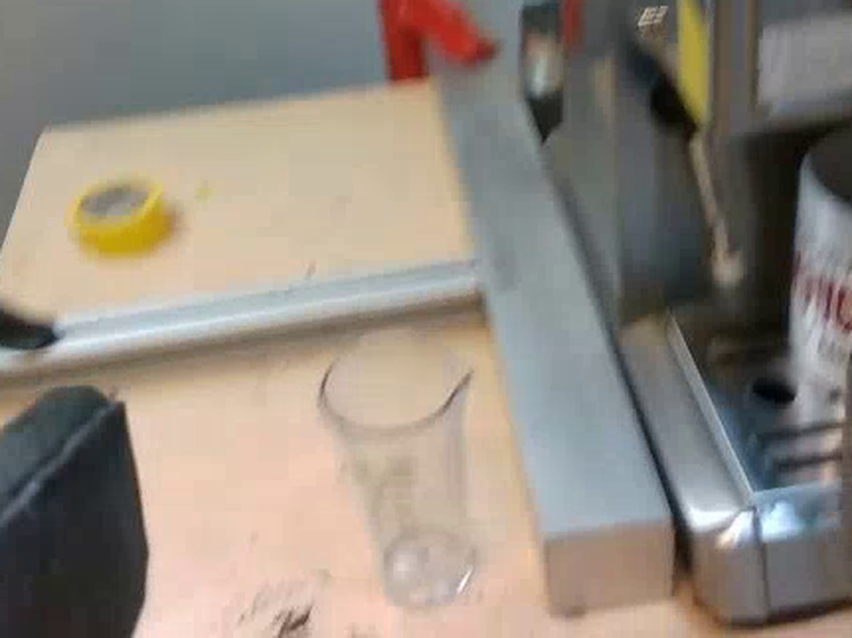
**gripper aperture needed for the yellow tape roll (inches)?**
2.2 in

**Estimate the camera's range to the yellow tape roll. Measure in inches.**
27.9 in

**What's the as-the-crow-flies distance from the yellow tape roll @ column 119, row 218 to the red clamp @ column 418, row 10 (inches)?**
9.4 in

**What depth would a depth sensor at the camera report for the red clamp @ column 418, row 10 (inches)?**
31.5 in

